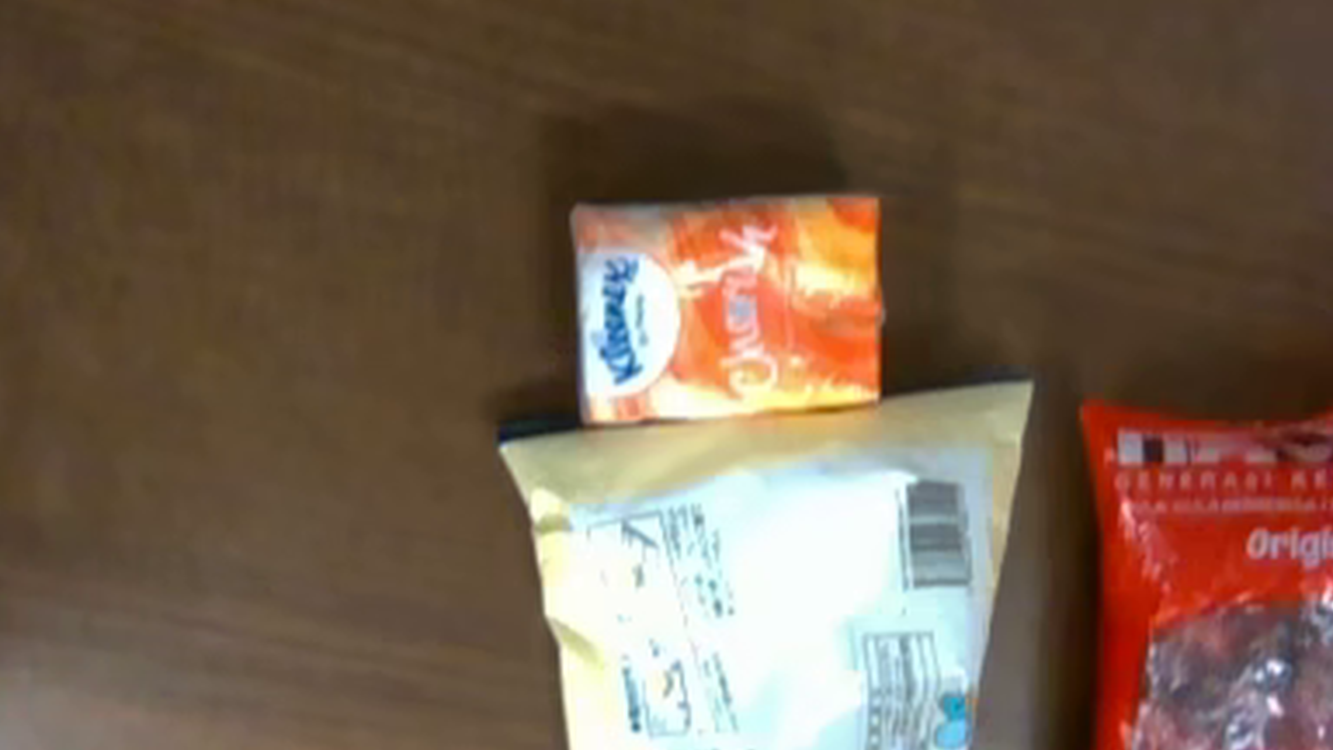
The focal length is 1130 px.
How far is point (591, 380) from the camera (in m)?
0.275
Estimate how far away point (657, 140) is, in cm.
29.3
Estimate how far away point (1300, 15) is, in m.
0.288
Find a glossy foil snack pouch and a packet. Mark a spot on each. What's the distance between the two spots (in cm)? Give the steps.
Glossy foil snack pouch: pixel (730, 286), depth ≈ 26.9 cm
Packet: pixel (1286, 633), depth ≈ 28.1 cm
Gap in the image plane ≈ 16.5 cm
Depth gap = 28.1 − 26.9 = 1.2 cm
Distance = √(gap in the image plane² + depth gap²) = √(16.5² + 1.2²) = 16.5 cm
